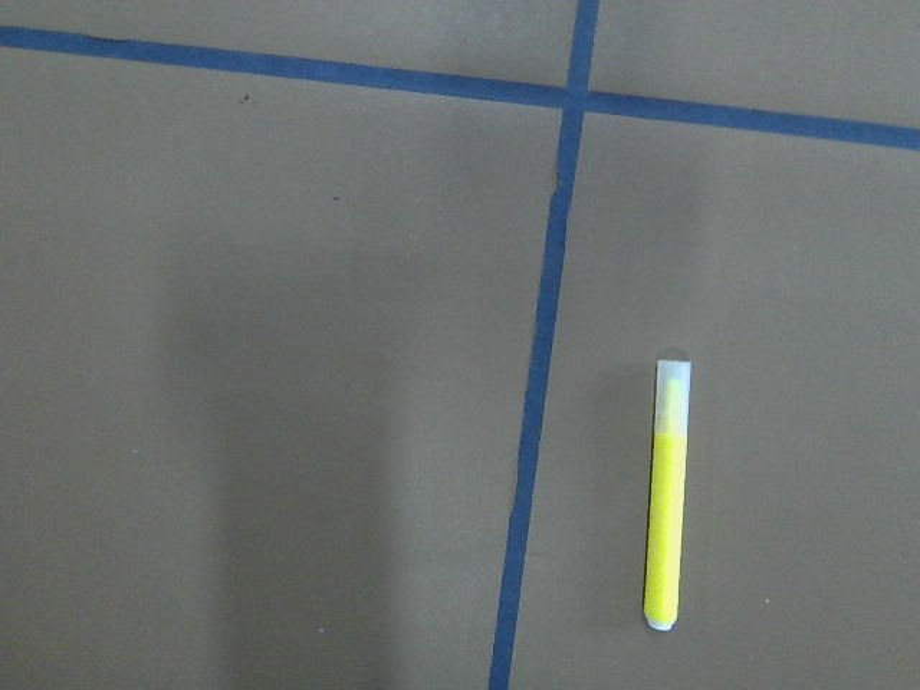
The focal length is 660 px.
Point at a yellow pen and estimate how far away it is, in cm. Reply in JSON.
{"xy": [667, 492], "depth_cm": 32.9}
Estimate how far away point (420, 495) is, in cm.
33.6
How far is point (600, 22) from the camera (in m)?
0.32
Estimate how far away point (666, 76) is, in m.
0.32
